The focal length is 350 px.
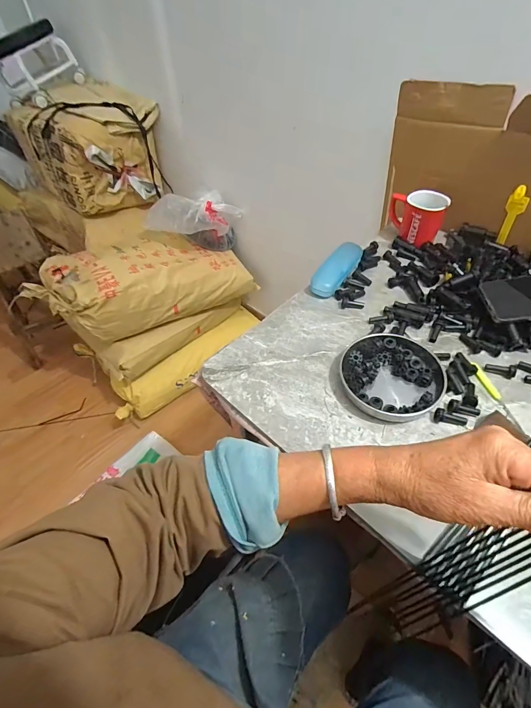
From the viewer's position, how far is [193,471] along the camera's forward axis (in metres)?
0.291

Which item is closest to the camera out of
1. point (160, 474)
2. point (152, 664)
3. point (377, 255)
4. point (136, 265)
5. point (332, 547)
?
point (152, 664)

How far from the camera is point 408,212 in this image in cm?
69.3

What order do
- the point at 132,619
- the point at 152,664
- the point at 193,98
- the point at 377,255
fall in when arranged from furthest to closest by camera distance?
the point at 193,98, the point at 377,255, the point at 132,619, the point at 152,664

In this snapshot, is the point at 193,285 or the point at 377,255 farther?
the point at 193,285

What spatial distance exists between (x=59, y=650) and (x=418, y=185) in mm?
880

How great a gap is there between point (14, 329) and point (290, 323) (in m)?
1.484

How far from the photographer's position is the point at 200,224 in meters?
1.161

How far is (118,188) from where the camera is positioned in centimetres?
133.0

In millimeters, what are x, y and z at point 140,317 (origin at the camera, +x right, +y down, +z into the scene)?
(-408, -121, 1140)

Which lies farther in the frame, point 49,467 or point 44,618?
point 49,467

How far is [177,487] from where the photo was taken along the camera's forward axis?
28.3 centimetres

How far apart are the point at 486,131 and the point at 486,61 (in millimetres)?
474

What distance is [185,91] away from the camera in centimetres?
121.8

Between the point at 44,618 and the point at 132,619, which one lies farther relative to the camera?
the point at 132,619

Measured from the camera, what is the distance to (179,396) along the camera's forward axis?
55.19 inches

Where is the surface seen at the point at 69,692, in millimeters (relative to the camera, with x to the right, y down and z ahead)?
(-85, 146, 151)

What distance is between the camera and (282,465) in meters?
0.280

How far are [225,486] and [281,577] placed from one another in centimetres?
35.3

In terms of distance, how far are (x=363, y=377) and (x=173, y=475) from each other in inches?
12.19

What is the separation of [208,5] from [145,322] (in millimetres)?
981

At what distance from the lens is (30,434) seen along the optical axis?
137.3 cm

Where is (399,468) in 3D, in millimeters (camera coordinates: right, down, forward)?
(93, 80, 242)
